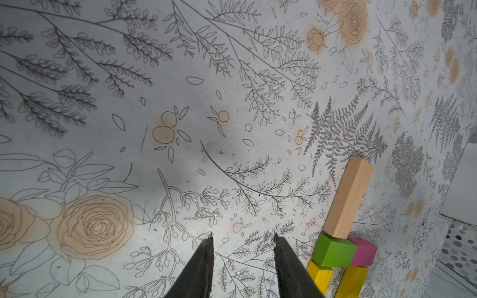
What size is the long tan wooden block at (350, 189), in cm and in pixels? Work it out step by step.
Actual span ≈ 8.8 cm
Opposite edges: (333, 236), (363, 159)
Span in pixels = √((363 - 333)² + (236 - 159)²) = 83 px
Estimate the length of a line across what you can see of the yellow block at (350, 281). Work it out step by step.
Actual span ≈ 3.1 cm
Opposite edges: (342, 278), (362, 287)
Span in pixels = √((362 - 342)² + (287 - 278)²) = 22 px
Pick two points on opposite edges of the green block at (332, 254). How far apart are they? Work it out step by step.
Actual span ≈ 3.2 cm
Opposite edges: (330, 266), (337, 238)
Span in pixels = √((337 - 330)² + (266 - 238)²) = 29 px
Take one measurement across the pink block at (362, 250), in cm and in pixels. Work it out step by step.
Actual span ≈ 3.5 cm
Opposite edges: (362, 240), (362, 266)
Span in pixels = 266 - 240 = 26 px
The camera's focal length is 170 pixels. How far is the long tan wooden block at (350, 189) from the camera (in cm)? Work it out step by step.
Distance = focal length · actual span / span in pixels = 170 · 8.8 / 83 = 18.0 cm
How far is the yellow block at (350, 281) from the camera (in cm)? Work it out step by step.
Distance = focal length · actual span / span in pixels = 170 · 3.1 / 22 = 24.0 cm
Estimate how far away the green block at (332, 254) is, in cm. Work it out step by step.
Distance = focal length · actual span / span in pixels = 170 · 3.2 / 29 = 18.8 cm
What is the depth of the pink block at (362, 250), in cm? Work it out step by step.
Distance = focal length · actual span / span in pixels = 170 · 3.5 / 26 = 22.9 cm
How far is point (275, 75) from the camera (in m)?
0.14
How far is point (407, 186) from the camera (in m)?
0.28
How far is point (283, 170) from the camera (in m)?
0.16
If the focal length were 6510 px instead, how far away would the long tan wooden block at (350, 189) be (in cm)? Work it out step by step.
Distance = focal length · actual span / span in pixels = 6510 · 8.8 / 83 = 690.2 cm
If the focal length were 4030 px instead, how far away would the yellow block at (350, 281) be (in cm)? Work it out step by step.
Distance = focal length · actual span / span in pixels = 4030 · 3.1 / 22 = 567.9 cm
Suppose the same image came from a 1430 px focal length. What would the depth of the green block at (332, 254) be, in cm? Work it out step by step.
Distance = focal length · actual span / span in pixels = 1430 · 3.2 / 29 = 157.8 cm
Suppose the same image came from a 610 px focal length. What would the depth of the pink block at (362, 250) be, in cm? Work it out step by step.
Distance = focal length · actual span / span in pixels = 610 · 3.5 / 26 = 82.1 cm
